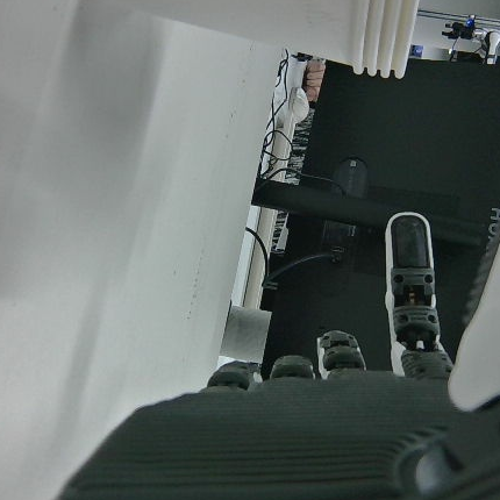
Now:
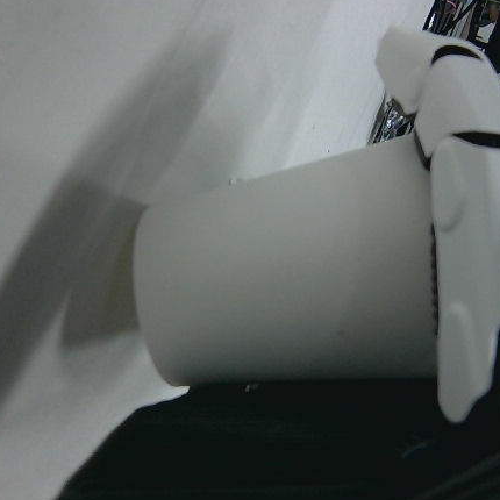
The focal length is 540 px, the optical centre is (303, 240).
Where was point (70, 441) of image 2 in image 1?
[136, 38]
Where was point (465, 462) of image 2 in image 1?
on the gripper
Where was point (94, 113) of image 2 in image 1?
out of view
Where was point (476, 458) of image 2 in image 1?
on the gripper
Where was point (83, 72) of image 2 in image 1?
out of view
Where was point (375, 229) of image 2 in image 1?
out of view
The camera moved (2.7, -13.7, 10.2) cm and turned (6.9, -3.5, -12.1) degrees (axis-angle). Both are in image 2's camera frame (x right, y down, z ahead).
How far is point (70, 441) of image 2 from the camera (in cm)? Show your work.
Same point in image 1: (136, 38)
Lens distortion: small
Without the rotation = (136, 38) rotated by (-6.9, 3.5, 12.1) degrees = (214, 86)
Shift in y = 86 - 441 = -355 px
Pixels from centre = 86 - 240 = -154 px
Depth = (focal length · move down - pixels from centre · move ahead) / shift = (540 · (-13.7) - (-154) · 10.2) / (-355) = (-7398 - (-1570.8)) / (-355) = -5827.2 / (-355) = 16.4 cm
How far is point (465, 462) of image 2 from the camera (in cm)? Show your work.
Same point in image 1: it moves with the camera, so can't triangulate
Depth by eye ≈ 6.7 cm
